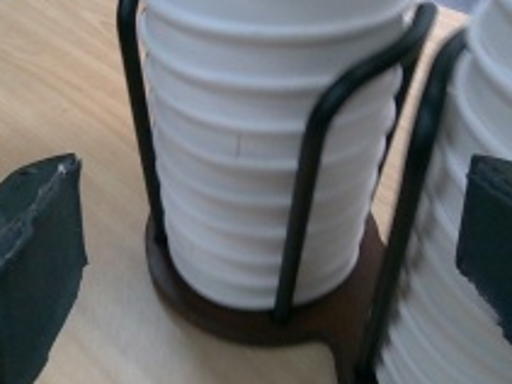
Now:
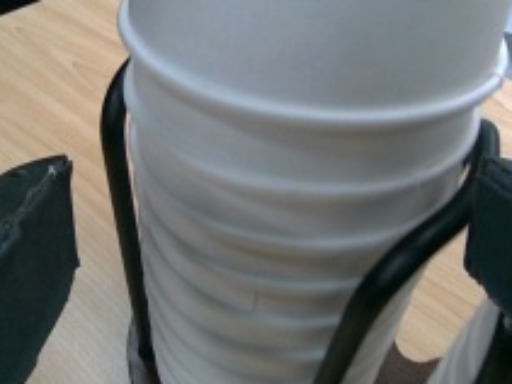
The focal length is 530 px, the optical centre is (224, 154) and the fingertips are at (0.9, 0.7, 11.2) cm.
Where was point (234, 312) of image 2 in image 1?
[222, 166]
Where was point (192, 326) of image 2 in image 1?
[194, 195]
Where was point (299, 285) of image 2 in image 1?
[269, 125]
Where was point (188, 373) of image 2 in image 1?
[192, 234]
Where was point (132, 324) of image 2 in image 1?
[149, 218]
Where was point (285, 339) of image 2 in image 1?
[263, 182]
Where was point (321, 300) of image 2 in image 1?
[288, 139]
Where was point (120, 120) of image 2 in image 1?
[132, 14]
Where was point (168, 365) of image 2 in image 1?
[177, 236]
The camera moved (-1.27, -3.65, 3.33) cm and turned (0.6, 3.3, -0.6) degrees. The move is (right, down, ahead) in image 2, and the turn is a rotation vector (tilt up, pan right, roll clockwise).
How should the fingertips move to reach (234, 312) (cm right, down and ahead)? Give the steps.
Match in image 1: (222, 166)
Lens distortion: small
With the camera's turn undone = (222, 166) rotated by (-0.6, -3.3, 0.6) degrees = (191, 171)
Disparity in y = 171 - 312 = -141 px
Pixels from centre = 171 - 154 = 17 px
Depth = (focal length * move down - pixels from centre * move ahead) / disparity = (530 * (-3.65) - 17 * 3.33) / (-141) = (-1934.5 - 56.61) / (-141) = -1991.11 / (-141) = 14.1 cm
Right of the camera = (x - centre x) * depth / focal length = (234 - 224) * 14.1 / 530 = 0.3 cm
Down from the camera = (y - centre y) * depth / focal length = (312 - 154) * 14.1 / 530 = 4.2 cm
Offset = (right, down, depth) - fingertips = (0.3, 4.2, 14.1) - (0.9, 0.7, 11.2) = (-0.6, 3.5, 2.9) cm
Would closing now pinch that exact spot? no
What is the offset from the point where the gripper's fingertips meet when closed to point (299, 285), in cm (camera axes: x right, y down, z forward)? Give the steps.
Match in image 1: (269, 125)
Lens distortion: small
With the camera's turn undone = (269, 125) rotated by (-0.6, -3.3, 0.6) degrees = (239, 131)
Disparity in y = 131 - 285 = -154 px
Pixels from centre = 131 - 154 = -23 px
Depth = (focal length * move down - pixels from centre * move ahead) / disparity = (530 * (-3.65) - (-23) * 3.33) / (-154) = (-1934.5 - (-76.59)) / (-154) = -1857.91 / (-154) = 12.1 cm
Right of the camera = (x - centre x) * depth / focal length = (299 - 224) * 12.1 / 530 = 1.7 cm
Down from the camera = (y - centre y) * depth / focal length = (285 - 154) * 12.1 / 530 = 3.0 cm
Offset = (right, down, depth) - fingertips = (1.7, 3.0, 12.1) - (0.9, 0.7, 11.2) = (0.8, 2.3, 0.9) cm
Would closing now pinch that exact spot? no
